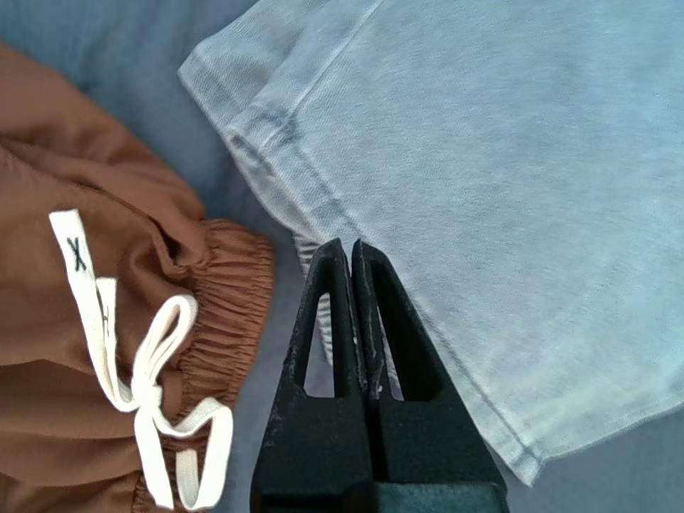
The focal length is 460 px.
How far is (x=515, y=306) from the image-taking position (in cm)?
22.4

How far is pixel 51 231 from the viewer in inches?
7.59

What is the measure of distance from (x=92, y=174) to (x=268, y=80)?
0.09 meters

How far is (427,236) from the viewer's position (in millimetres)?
217

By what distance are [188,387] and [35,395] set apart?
0.07 meters

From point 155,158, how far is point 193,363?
0.333 ft

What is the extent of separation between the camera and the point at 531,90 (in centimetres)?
21.6

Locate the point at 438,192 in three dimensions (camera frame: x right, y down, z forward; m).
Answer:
(0.044, -0.030, 0.215)

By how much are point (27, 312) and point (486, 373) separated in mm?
217

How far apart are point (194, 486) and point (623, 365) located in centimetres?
21.3

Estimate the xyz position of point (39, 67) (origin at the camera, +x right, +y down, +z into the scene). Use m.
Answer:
(-0.143, -0.089, 0.205)

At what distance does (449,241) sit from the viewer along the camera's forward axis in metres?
0.22

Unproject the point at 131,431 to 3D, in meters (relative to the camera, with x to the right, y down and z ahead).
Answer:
(-0.094, 0.078, 0.196)

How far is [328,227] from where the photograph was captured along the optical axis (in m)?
0.21

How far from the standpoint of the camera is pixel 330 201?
20.9 centimetres

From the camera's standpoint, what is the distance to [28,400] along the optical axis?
198 millimetres

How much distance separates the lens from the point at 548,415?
238mm

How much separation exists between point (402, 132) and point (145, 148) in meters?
0.13
